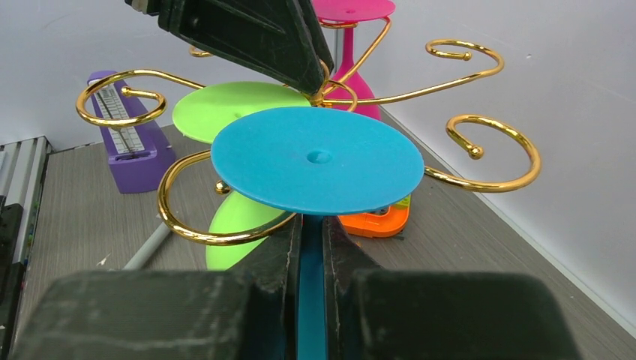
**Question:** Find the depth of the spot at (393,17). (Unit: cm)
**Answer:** 66.7 cm.

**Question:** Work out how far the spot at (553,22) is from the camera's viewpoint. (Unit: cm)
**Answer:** 40.5 cm.

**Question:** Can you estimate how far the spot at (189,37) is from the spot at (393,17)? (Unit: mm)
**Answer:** 609 mm.

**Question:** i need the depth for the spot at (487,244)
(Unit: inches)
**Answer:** 19.8 in.

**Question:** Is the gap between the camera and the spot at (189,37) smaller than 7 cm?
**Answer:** No.

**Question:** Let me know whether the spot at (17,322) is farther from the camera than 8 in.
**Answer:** Yes.

